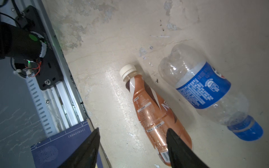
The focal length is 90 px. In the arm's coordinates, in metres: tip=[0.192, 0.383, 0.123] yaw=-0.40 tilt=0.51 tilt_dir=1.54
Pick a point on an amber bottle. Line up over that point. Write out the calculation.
Amber bottle: at (152, 113)
Going straight down, the gripper lands at: (139, 116)
Error right in the image ≈ 0.022 m
Error up in the image ≈ 0.007 m
Image right, in the arm's axes = (cos(yaw), sin(yaw)) = (cos(-0.40), sin(-0.40)) = (0.921, -0.389)
Image up, in the arm's axes = (-sin(yaw), cos(yaw)) = (0.389, 0.921)
Move = error right × image right + error up × image up = 0.022 × (0.921, -0.389) + 0.007 × (0.389, 0.921) = (0.023, -0.002) m
Goal = tip + move = (0.192, 0.383) + (0.023, -0.002) = (0.215, 0.381) m
Distance to move = √(0.023² + (-0.002)²) = 0.023 m
Already lined up (within 0.02 m)? 0.023 ≥ 0.02, so no
